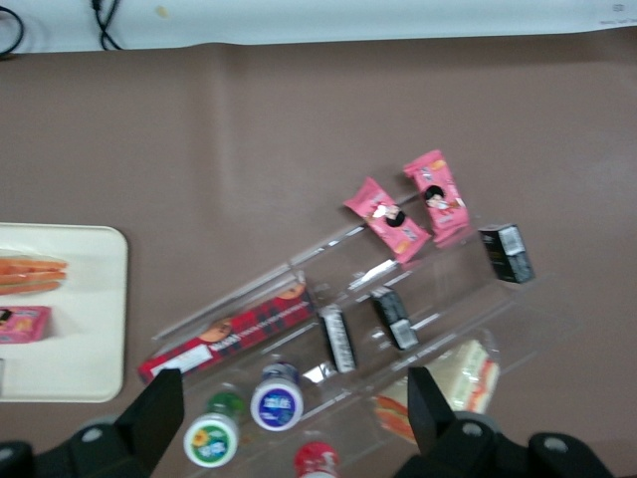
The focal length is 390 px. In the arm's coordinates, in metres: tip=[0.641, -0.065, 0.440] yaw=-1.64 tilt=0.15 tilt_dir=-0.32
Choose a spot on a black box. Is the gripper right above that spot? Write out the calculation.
Black box: at (503, 241)
Spot straight below the gripper: (308, 277)
Offset right in the image ~ 0.240 m
Offset up in the image ~ 0.050 m
Image right, in the arm's axes = (cos(yaw), sin(yaw)) = (cos(-1.64), sin(-1.64)) = (-0.069, -0.998)
Image up, in the arm's axes = (-sin(yaw), cos(yaw)) = (0.998, -0.069)
Move = offset right * image right + offset up * image up = 0.240 * (-0.069, -0.998) + 0.050 * (0.998, -0.069) = (0.033, -0.243) m
Target = tip + move = (0.641, -0.065) + (0.033, -0.243) = (0.674, -0.308) m
Length of the move = sqrt(0.033**2 + (-0.243)**2) = 0.245 m
Lined up (within 0.02 m)? 0.245 >= 0.02, so no
